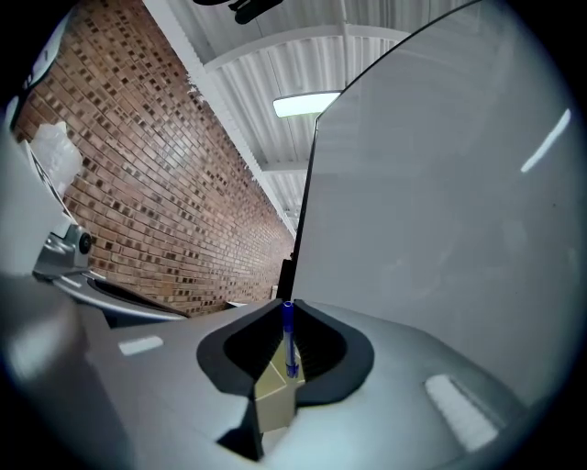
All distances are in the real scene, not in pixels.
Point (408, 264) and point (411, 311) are 0.046 m apart.
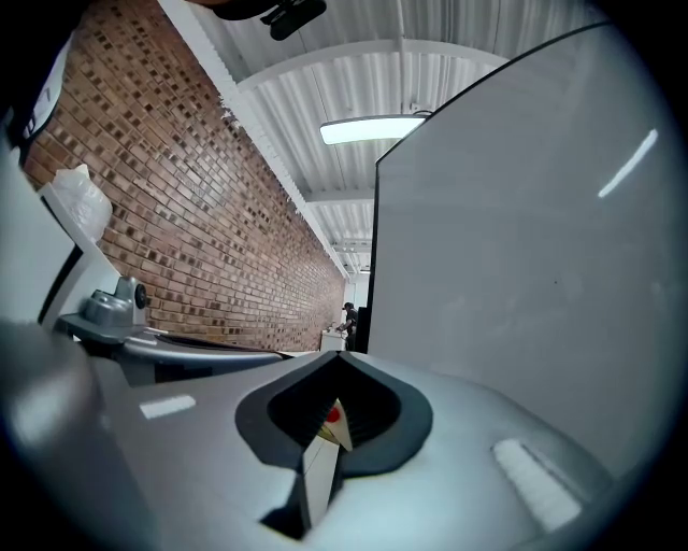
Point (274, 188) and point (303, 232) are 0.823 m apart.
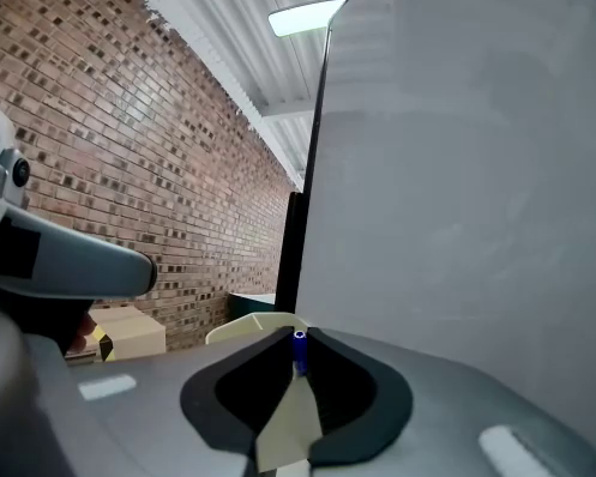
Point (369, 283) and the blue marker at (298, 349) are 0.106 m apart.
